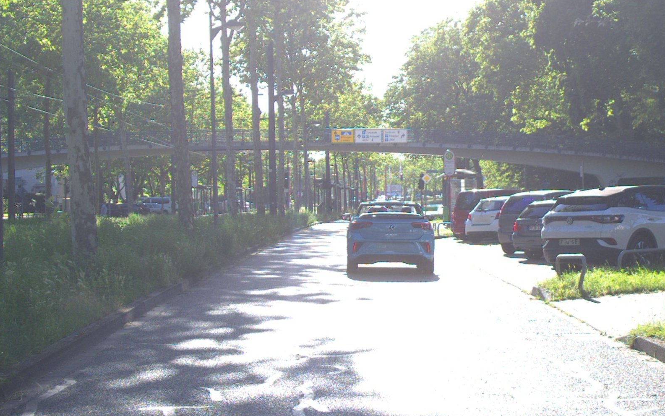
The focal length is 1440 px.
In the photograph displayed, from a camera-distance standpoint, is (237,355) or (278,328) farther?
(278,328)

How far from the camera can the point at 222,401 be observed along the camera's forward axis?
10784 millimetres

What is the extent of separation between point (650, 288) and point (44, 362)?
11303 mm

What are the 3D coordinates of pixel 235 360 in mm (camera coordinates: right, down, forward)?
(-894, 1396, 13248)

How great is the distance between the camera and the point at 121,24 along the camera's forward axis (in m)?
68.1

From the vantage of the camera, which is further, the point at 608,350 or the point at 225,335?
the point at 225,335

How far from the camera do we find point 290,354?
1395cm

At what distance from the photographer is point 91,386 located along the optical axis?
11630 mm

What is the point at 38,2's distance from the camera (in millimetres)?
57878

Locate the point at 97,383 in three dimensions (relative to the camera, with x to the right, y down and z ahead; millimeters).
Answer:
(-1910, 1410, 11687)

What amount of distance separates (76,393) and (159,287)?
9.00 metres

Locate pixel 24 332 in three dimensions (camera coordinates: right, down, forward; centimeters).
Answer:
(-256, 103, 1199)

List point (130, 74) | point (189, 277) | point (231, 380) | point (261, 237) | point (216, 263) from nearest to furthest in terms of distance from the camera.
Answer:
1. point (231, 380)
2. point (189, 277)
3. point (216, 263)
4. point (261, 237)
5. point (130, 74)

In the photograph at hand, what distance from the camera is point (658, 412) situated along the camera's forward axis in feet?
33.7

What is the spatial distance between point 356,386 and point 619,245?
14.4 m

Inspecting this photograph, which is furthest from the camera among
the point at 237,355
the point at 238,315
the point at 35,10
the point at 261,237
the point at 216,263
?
the point at 35,10

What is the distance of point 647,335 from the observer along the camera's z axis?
14.6 m

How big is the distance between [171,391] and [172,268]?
33.6 ft

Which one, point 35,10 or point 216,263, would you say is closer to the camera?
point 216,263

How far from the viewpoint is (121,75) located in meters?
75.4

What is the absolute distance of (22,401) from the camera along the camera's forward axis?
1067 cm

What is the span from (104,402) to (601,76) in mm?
39380

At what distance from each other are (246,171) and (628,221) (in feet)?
74.7
